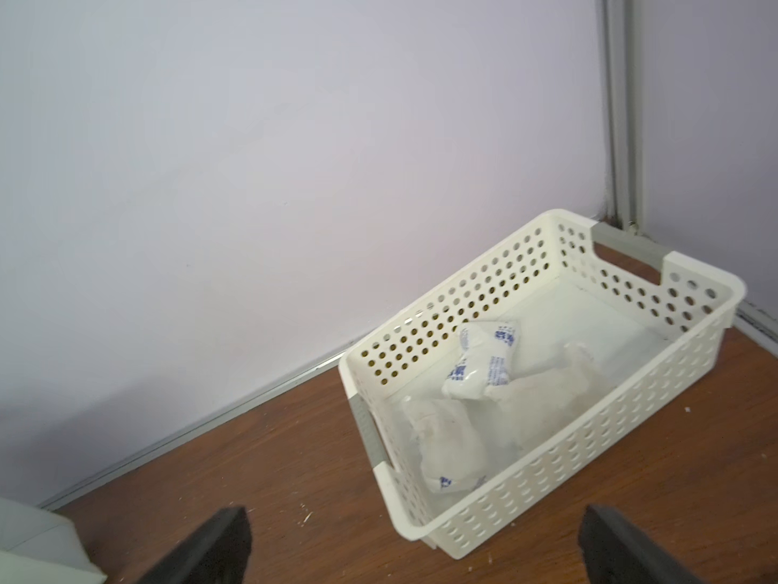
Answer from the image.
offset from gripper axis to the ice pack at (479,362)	Right 80 mm; down 110 mm
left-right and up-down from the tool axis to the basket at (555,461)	Right 111 mm; down 112 mm
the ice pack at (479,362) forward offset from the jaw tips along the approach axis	252 mm
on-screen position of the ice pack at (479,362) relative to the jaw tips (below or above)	Above
